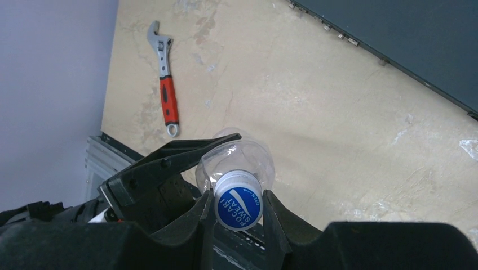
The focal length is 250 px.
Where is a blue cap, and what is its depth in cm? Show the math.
Pixel: (239, 208)
Edges: (239, 170), (239, 230)
Apparent size = 230 − 170 = 60 px
Actual size ≈ 3.3 cm
Distance from the camera = focal length × actual size ÷ apparent size = 250 × 3.3 ÷ 60 = 13.8 cm
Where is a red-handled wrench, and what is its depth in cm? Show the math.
Pixel: (168, 95)
Edges: (156, 21), (178, 129)
Apparent size = √((178 − 156)² + (129 − 21)²) = 110 px
Actual size ≈ 24.7 cm
Distance from the camera = focal length × actual size ÷ apparent size = 250 × 24.7 ÷ 110 = 56.1 cm
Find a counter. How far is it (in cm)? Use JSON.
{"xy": [316, 112], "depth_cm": 39.2}
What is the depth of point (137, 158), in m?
0.627
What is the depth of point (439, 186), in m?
0.322
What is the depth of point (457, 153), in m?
0.310
